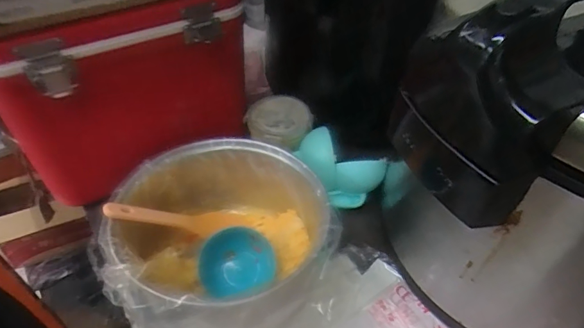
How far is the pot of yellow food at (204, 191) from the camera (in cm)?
48.8
